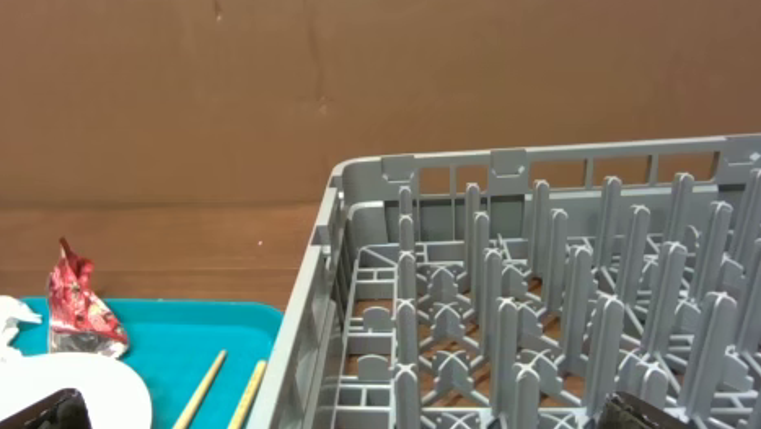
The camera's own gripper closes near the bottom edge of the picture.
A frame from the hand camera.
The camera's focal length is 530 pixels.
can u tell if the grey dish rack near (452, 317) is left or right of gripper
right
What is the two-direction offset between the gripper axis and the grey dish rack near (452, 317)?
right: 8 cm, down: 14 cm
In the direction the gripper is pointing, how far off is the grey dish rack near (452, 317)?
approx. 24 cm
